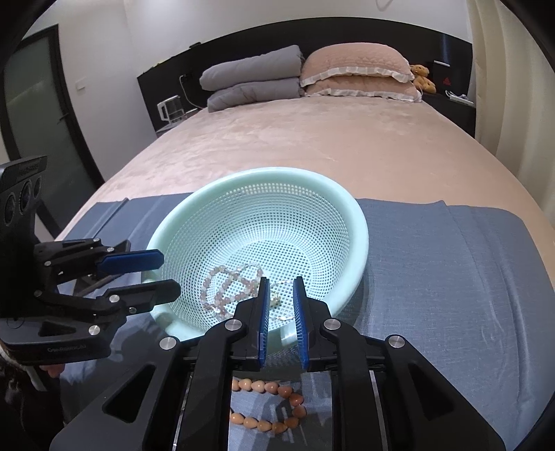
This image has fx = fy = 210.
Looking at this photo, is the blue cloth at pixel (433, 263) or point (367, 135) farther from where the picture was taken?

point (367, 135)

Estimate the distance between the camera and point (151, 261). Roughly is fine. Spell it out.

sixteen centimetres

camera-to-point (187, 218) minus camera-to-point (105, 260)? Roughly is fine. Spell it out.

eleven centimetres

